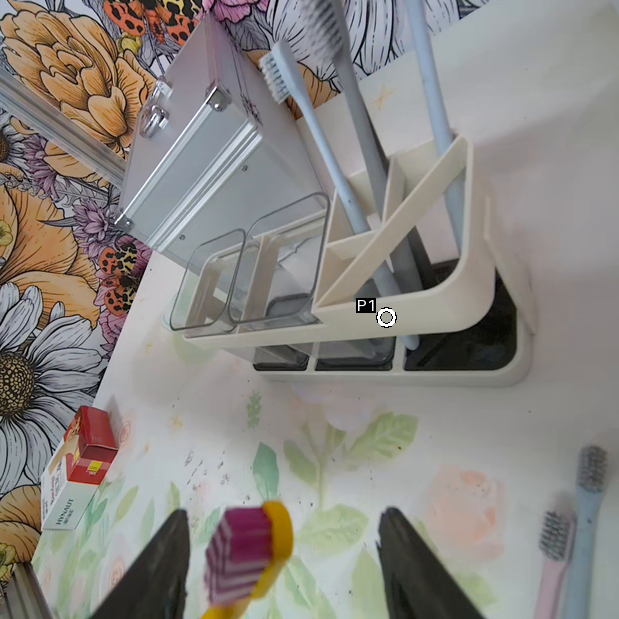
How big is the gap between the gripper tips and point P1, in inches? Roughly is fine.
About 4 inches from point P1.
